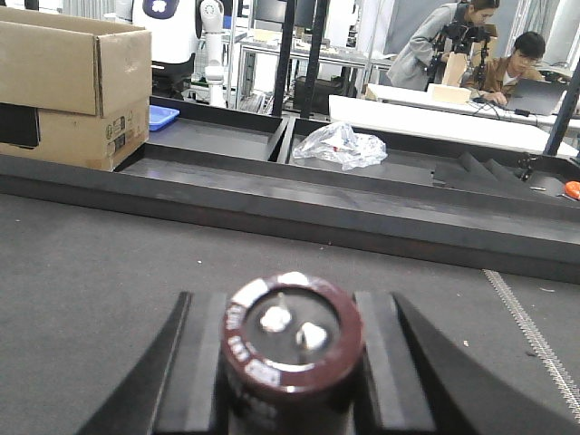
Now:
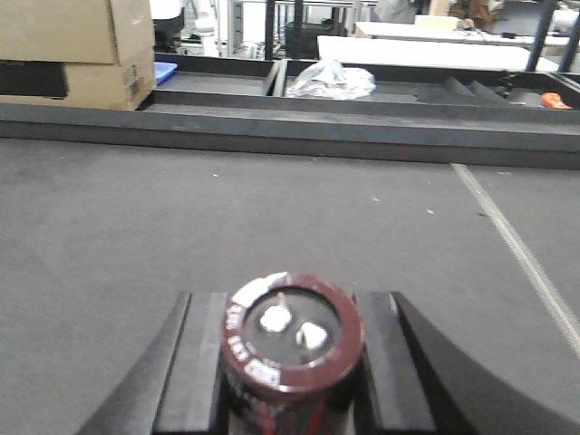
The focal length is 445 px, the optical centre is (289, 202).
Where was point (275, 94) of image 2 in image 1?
[281, 155]
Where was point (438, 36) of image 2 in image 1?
[451, 107]
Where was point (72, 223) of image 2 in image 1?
[2, 321]
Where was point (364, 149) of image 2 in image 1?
[381, 243]
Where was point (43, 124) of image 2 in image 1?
[3, 176]
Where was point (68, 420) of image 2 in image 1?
out of view
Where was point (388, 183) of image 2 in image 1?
[409, 291]
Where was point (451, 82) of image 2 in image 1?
[467, 158]
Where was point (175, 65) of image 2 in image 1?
[177, 112]
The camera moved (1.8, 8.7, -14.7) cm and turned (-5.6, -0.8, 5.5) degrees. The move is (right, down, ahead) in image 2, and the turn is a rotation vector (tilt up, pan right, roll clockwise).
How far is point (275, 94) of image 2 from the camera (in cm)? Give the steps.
Same point in image 1: (281, 155)
Lens distortion: small
Without the rotation = (281, 155) rotated by (5.6, 0.8, -5.5) degrees = (280, 111)
Shift in y = 111 - 94 = 17 px
Pixels from centre = 111 - 202 = -91 px
Depth = (focal length * move down - pixels from centre * move ahead) / shift = (445 * 8.7 - (-91) * (-14.7)) / 17 = (3871.5 - 1337.7) / 17 = 2533.8 / 17 = 149.0 cm
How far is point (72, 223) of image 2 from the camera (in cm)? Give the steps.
Same point in image 1: (2, 321)
Lens distortion: small
Without the rotation = (2, 321) rotated by (5.6, 0.8, -5.5) degrees = (28, 300)
Shift in y = 300 - 223 = 77 px
Pixels from centre = 300 - 202 = 98 px
Depth = (focal length * move down - pixels from centre * move ahead) / shift = (445 * 8.7 - 98 * (-14.7)) / 77 = (3871.5 - (-1440.6)) / 77 = 5312.1 / 77 = 69.0 cm
